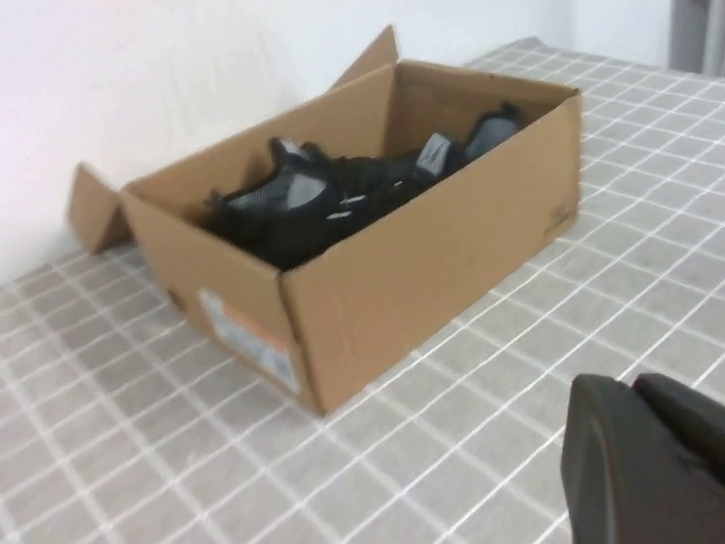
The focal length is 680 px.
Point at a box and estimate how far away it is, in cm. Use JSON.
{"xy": [321, 328], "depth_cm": 44.1}
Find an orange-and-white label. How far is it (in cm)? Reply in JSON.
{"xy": [235, 328], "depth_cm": 50.2}
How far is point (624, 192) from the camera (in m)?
0.654
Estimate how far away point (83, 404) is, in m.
0.523
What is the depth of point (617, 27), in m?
1.030
